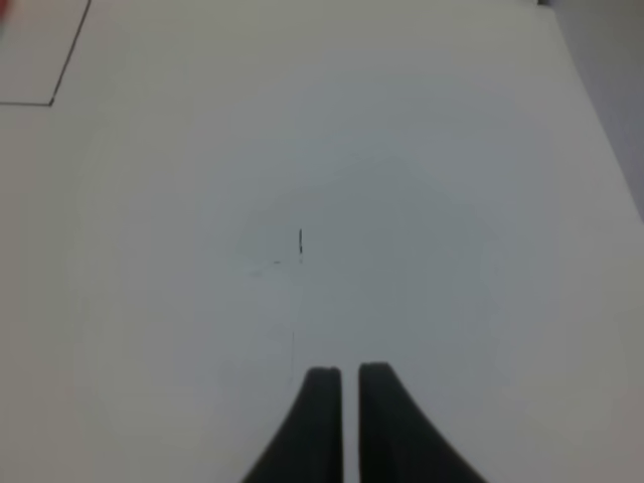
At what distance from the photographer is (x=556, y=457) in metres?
0.37

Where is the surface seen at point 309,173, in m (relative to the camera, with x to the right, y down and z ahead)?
(-0.012, -0.056, 0.495)

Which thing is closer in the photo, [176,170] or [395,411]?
[395,411]

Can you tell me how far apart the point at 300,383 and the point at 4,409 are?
169 mm

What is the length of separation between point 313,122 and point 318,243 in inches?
5.27

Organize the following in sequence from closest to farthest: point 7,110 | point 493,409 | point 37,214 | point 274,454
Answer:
point 274,454, point 493,409, point 37,214, point 7,110

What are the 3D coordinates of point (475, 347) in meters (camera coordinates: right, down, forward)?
(0.101, 0.070, 0.411)

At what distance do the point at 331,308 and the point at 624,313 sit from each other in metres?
0.21

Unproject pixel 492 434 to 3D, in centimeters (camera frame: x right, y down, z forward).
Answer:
(10.2, 11.6, 37.4)

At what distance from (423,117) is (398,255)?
0.536 ft

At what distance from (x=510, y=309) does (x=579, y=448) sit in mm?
100

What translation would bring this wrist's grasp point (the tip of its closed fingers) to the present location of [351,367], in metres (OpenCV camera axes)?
(0.015, 0.050, 0.271)

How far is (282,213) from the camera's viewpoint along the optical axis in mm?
466

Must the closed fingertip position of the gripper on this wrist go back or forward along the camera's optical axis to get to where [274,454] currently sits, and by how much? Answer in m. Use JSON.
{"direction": "back", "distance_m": 0.035}

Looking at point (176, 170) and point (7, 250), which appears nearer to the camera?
point (7, 250)

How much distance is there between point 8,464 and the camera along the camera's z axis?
0.33 meters

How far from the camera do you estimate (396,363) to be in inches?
15.62

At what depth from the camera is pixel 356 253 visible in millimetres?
449

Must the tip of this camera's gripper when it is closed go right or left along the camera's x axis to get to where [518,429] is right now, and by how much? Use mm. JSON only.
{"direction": "right", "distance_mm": 117}

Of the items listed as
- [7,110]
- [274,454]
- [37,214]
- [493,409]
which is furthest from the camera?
[7,110]

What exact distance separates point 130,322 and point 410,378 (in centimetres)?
18.2

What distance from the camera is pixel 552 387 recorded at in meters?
0.40

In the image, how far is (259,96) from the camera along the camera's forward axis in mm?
547

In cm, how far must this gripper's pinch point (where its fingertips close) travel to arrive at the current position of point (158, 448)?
26.0

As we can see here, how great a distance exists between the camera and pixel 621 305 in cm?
44.5

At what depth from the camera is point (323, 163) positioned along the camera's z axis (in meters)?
0.50

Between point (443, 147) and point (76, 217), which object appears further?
point (443, 147)
